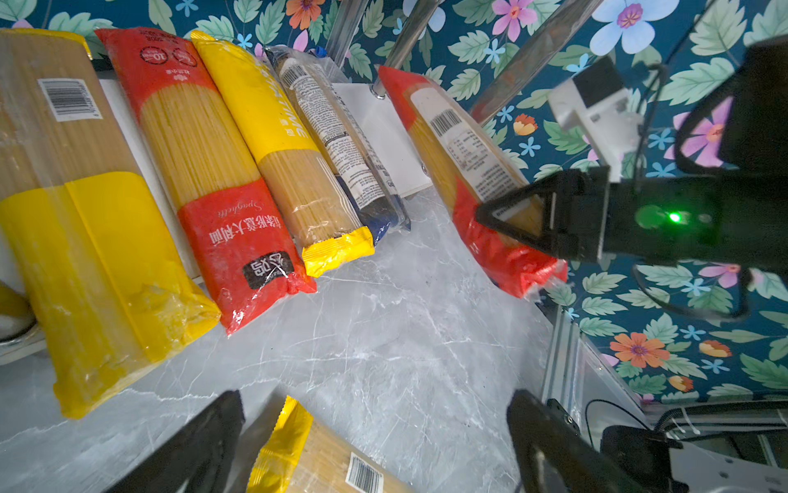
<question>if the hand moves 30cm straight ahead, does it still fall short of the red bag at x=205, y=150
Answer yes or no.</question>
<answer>No.</answer>
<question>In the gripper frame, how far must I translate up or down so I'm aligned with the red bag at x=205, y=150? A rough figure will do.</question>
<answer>Up by 5cm.</answer>
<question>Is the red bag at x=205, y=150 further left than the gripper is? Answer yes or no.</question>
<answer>Yes.</answer>
